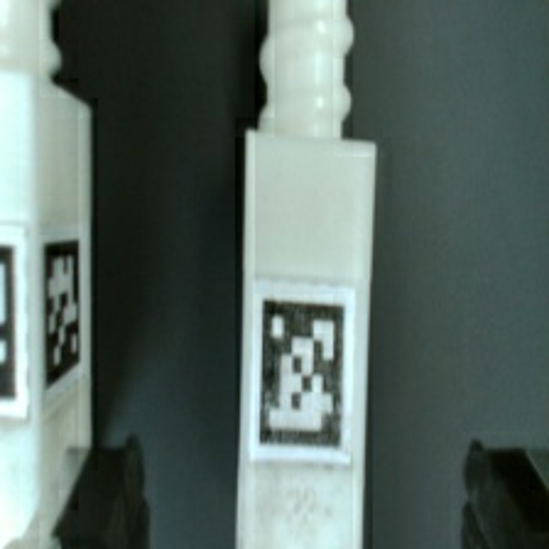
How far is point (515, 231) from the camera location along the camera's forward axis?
4.93 inches

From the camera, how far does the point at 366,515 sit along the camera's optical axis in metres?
0.123

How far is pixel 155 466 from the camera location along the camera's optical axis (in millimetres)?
118

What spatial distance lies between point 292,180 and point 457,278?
0.219 ft

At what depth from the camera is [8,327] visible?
0.275ft

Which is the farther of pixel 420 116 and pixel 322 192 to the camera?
pixel 420 116

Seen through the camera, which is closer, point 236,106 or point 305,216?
point 305,216

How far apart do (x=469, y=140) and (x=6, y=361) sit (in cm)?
13.0

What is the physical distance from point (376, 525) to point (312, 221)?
68 millimetres

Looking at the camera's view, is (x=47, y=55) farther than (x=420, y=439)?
No

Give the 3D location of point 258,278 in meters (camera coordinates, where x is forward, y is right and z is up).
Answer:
(0.087, -0.004, -0.001)

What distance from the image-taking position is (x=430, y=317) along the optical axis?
0.124m

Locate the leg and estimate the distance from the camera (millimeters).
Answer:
(307, 319), 88 millimeters

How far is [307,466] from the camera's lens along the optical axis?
8.9 centimetres

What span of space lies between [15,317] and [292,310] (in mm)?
60

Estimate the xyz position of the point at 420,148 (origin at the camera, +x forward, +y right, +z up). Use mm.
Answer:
(121, 44, 21)

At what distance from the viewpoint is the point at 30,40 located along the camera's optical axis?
0.089 metres

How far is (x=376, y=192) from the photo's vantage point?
121 mm
